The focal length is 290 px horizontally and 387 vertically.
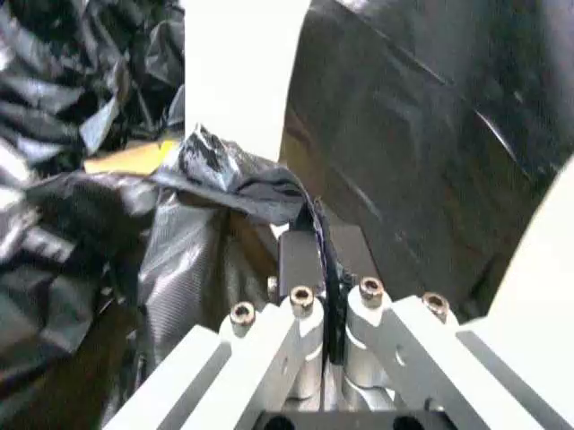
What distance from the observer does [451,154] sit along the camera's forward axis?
0.906ft

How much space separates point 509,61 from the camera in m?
0.233

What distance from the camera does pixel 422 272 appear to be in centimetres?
31.5

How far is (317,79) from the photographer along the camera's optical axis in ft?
1.284

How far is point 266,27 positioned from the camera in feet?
1.715

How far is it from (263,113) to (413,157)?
34.5 cm

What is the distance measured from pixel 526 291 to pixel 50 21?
1.030m

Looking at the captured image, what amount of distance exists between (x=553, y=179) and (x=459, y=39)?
0.398 ft

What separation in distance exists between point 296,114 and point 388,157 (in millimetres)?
156

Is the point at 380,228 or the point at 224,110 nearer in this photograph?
the point at 380,228

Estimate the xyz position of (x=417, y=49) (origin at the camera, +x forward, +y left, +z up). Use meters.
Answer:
(0.292, -0.135, 0.128)

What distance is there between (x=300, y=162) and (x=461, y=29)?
9.34 inches

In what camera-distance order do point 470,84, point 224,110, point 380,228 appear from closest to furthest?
point 470,84 < point 380,228 < point 224,110

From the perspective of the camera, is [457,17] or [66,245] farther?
[457,17]

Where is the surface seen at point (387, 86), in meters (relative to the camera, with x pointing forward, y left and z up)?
(0.320, -0.115, 0.109)

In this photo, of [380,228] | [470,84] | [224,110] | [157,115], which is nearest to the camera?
[470,84]

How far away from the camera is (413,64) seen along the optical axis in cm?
29.6

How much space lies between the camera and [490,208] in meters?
0.251

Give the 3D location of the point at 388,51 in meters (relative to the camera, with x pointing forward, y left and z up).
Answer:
(0.315, -0.114, 0.136)

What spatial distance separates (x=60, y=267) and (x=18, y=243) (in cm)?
2.8

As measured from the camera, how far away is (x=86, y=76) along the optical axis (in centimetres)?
72.2

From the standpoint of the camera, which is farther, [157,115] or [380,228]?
[157,115]

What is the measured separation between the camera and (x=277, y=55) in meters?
0.519
